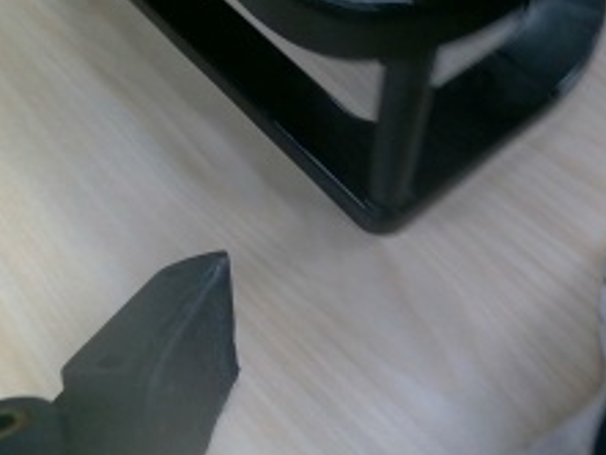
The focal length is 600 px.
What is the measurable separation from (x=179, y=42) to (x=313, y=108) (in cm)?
7.4

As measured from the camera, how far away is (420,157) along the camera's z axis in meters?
0.238

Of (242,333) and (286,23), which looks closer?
(286,23)

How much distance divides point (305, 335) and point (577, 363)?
98 mm

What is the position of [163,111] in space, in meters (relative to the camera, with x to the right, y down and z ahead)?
(-0.058, -0.049, 0.266)

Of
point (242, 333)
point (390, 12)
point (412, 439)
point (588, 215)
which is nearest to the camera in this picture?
point (390, 12)

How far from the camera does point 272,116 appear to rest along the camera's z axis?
0.250 meters

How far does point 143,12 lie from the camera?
0.295 metres

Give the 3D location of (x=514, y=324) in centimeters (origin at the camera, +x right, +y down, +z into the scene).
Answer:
(7.8, 3.6, 21.1)

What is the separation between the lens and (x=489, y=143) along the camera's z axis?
0.795 feet

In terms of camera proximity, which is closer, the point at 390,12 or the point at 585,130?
the point at 390,12

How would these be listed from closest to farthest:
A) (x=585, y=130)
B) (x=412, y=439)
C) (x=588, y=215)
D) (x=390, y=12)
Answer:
(x=390, y=12) → (x=412, y=439) → (x=588, y=215) → (x=585, y=130)

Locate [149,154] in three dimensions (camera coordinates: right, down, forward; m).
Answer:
(-0.061, -0.029, 0.254)

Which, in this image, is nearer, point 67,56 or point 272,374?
point 272,374

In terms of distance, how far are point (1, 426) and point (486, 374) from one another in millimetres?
168

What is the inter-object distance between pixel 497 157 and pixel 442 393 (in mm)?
107

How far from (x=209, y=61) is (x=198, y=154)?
0.148 feet

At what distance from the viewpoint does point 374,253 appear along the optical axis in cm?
22.8

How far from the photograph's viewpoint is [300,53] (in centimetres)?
28.2

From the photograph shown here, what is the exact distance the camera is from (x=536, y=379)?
7.87 inches

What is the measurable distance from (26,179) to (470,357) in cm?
18.4

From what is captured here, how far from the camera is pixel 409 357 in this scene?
0.677 ft

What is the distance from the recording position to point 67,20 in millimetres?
295
